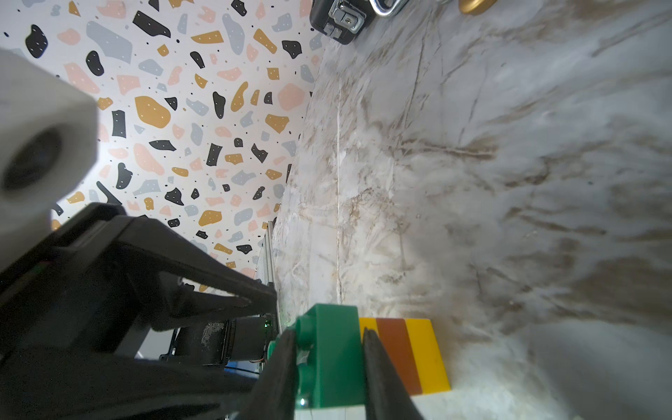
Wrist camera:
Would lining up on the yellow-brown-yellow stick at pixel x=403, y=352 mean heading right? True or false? True
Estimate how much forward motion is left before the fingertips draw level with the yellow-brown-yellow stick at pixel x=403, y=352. 1.2 cm
